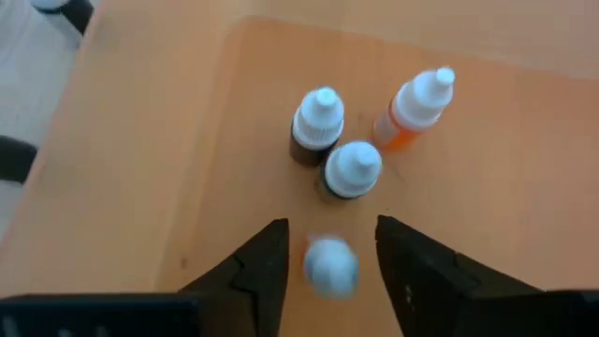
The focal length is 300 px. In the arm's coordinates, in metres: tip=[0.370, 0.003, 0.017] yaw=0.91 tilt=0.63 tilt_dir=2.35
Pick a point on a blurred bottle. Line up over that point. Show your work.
Blurred bottle: pixel (330, 265)
Where the gripper would land: (320, 230)
Error right in the image ≈ -0.002 m
Error up in the image ≈ -0.013 m
Image right, in the arm's axes = (cos(yaw), sin(yaw)) = (cos(0.91), sin(0.91)) = (0.614, 0.790)
Image up, in the arm's axes = (-sin(yaw), cos(yaw)) = (-0.790, 0.614)
Move = error right · image right + error up · image up = -0.002 · (0.614, 0.790) + (-0.013) · (-0.790, 0.614) = (0.009, -0.010) m
New position = tip + move = (0.370, 0.003) + (0.009, -0.010) = (0.379, -0.007) m
Length of the move = √(0.009² + (-0.010)²) = 0.013 m
Already lined up (within 0.02 m)? 0.013 < 0.02, so yes
